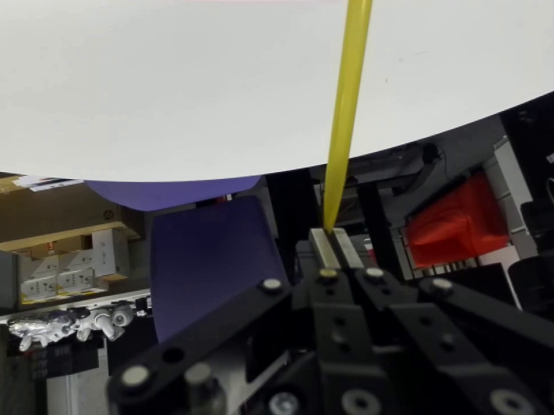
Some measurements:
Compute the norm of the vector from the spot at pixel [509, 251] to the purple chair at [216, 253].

About 3.00m apart.

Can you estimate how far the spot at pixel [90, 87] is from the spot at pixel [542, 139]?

They're about 1.67m apart.

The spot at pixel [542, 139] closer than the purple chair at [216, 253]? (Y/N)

N.

